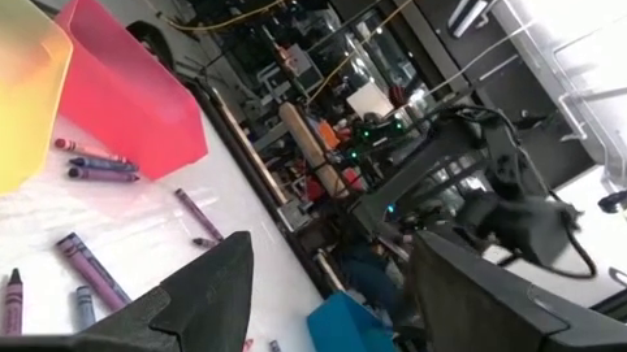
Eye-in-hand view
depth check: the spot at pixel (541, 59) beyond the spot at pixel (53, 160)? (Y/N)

Y.

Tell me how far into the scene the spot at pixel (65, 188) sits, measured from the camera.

0.339 m.

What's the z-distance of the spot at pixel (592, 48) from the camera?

3.399 m.

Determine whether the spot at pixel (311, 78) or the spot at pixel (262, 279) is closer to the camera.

The spot at pixel (262, 279).

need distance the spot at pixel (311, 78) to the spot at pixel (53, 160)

3.686 m.

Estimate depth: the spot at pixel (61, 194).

0.329 m.

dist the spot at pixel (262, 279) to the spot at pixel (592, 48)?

3.780 m.

